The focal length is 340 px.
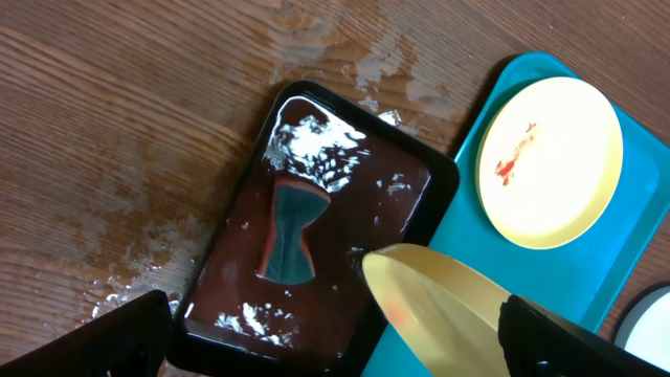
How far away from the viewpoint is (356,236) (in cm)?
34.8

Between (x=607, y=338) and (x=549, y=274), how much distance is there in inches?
6.06

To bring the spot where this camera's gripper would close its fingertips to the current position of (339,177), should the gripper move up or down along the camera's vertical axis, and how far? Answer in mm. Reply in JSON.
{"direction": "up", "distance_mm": 46}

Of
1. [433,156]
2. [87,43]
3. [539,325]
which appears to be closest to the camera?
[539,325]

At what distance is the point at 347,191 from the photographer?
0.337m

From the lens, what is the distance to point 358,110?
12.31 inches

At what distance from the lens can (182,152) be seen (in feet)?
0.977

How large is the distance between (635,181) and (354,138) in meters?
0.376

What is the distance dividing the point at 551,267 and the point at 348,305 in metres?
0.262

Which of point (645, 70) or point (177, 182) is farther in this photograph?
point (645, 70)

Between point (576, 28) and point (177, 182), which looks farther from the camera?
point (576, 28)

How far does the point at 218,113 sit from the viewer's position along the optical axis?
0.300 m

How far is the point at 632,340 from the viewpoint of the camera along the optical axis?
462mm

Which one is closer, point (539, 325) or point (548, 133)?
point (539, 325)

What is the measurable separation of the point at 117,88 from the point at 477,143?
0.344 metres

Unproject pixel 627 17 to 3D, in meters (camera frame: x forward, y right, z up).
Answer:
(0.384, 0.331, 0.196)

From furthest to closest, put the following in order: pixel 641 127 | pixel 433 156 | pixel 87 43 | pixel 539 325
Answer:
pixel 641 127
pixel 433 156
pixel 87 43
pixel 539 325

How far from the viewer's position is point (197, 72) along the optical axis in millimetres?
290

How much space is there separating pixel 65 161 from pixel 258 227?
0.547 feet

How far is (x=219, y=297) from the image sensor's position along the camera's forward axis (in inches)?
12.82

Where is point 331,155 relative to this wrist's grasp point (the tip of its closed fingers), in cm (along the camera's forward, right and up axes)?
(23.1, -0.4, 6.6)

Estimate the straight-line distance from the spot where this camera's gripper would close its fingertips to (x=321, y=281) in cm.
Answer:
26.0

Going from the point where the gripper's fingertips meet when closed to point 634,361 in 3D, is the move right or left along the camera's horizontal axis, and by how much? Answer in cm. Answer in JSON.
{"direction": "right", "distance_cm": 5.4}

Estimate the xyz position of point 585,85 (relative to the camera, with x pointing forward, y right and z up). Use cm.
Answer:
(36.4, 26.9, 11.3)

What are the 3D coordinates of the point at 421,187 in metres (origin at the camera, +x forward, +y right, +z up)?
(0.355, 0.088, 0.002)

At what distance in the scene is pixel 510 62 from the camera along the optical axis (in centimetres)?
34.8

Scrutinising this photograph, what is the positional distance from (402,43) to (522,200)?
0.730ft
